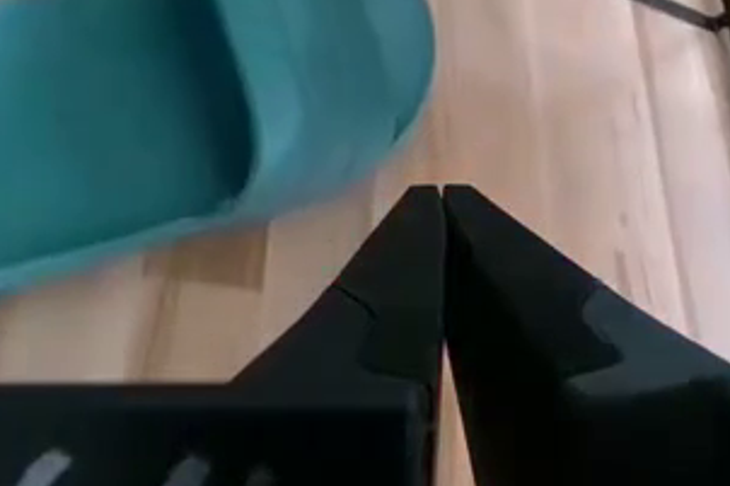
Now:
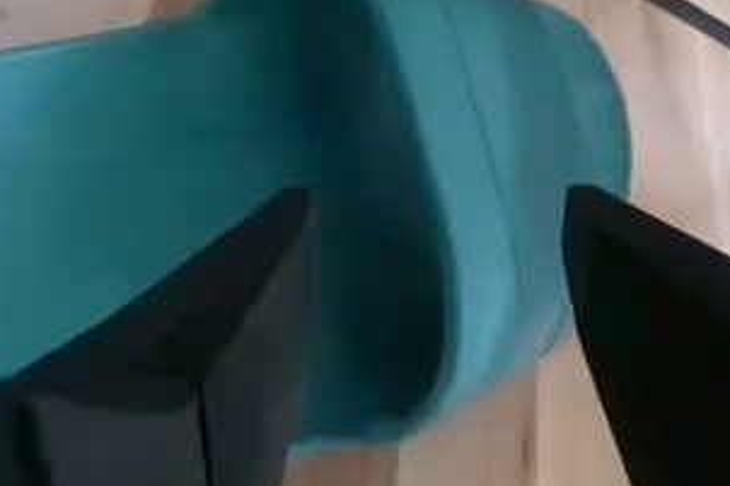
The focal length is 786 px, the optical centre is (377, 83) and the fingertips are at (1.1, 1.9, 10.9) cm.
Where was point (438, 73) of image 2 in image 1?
out of view
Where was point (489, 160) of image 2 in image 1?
[285, 42]
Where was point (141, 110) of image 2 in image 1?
[65, 33]
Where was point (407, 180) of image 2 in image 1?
[231, 58]
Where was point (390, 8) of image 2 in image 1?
out of view
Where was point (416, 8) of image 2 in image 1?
out of view
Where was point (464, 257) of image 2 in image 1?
[261, 99]
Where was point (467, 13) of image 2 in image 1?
out of view
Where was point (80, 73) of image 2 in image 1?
[25, 14]
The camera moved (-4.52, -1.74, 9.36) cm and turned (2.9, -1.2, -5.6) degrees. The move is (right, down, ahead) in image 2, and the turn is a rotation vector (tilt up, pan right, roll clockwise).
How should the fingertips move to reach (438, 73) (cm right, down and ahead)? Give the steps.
Same point in image 1: out of view, so can't triangulate
Estimated depth: about 15.2 cm
Right of the camera = (x - centre x) * depth / focal length = (438 - 377) * 15.2 / 786 = 1.2 cm
Down from the camera = (y - centre y) * depth / focal length = (73 - 83) * 15.2 / 786 = -0.2 cm
Offset = (right, down, depth) - fingertips = (1.2, -0.2, 15.2) - (1.1, 1.9, 10.9) = (0.1, -2.1, 4.3) cm
If I closed now, would that point be between the fingertips? no
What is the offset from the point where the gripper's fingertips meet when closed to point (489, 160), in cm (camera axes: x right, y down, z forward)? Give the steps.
Same point in image 1: (285, 42)
Lens distortion: small
Without the rotation = (285, 42) rotated by (-2.9, 1.2, 5.6) degrees = (304, 74)
Shift in x = 304 - 489 = -185 px
Pixels from centre = 304 - 377 = -73 px
Depth = (focal length * move right - pixels from centre * move ahead) / shift = (786 * (-4.52) - (-73) * 9.36) / (-185) = (-3552.72 - (-683.28)) / (-185) = -2869.44 / (-185) = 15.5 cm
Right of the camera = (x - centre x) * depth / focal length = (489 - 377) * 15.5 / 786 = 2.2 cm
Down from the camera = (y - centre y) * depth / focal length = (160 - 83) * 15.5 / 786 = 1.5 cm
Offset = (right, down, depth) - fingertips = (2.2, 1.5, 15.5) - (1.1, 1.9, 10.9) = (1.1, -0.4, 4.6) cm
If I closed now, would that point be between the fingertips? no
